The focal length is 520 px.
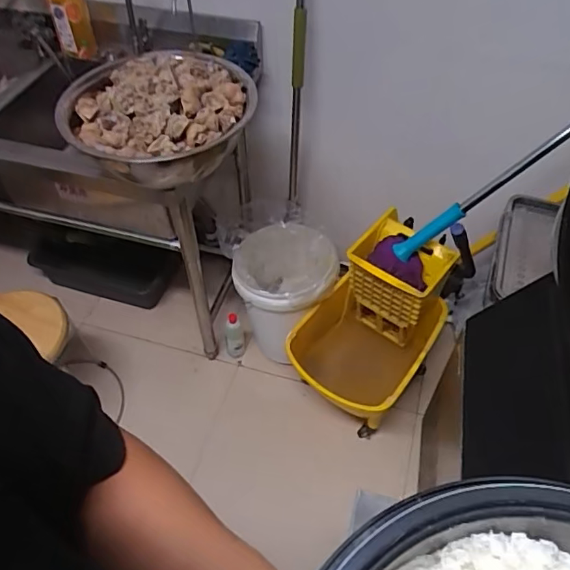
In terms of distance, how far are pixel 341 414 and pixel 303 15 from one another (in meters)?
1.17

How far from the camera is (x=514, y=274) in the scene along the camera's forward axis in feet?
4.52

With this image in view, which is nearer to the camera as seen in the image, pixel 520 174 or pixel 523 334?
pixel 523 334

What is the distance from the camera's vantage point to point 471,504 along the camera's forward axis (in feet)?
1.40

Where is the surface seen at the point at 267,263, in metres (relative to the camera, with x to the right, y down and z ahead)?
(-0.062, -0.076, 1.853)

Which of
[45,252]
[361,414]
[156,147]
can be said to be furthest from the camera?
[45,252]

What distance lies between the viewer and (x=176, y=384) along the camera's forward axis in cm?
183.3

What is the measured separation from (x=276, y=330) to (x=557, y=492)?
1.35m

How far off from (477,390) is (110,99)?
1.01 m

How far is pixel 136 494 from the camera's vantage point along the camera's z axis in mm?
363

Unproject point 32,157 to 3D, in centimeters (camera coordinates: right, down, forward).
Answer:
(-59.0, -29.8, 121.1)

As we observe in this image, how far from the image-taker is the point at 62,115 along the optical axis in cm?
110.3

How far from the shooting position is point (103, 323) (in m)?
1.89

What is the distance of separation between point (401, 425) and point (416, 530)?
128.5 centimetres

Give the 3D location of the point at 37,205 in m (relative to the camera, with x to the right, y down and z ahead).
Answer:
(-0.683, -0.220, 1.427)

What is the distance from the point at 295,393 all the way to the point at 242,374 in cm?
19.8

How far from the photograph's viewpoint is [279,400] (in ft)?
5.81

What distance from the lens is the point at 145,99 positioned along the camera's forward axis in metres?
1.04

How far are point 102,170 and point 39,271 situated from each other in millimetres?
982

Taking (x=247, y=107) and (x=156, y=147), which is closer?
(x=156, y=147)

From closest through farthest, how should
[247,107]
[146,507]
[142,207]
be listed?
[146,507]
[247,107]
[142,207]

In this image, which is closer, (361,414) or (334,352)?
(361,414)

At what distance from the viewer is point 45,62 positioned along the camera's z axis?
1058mm
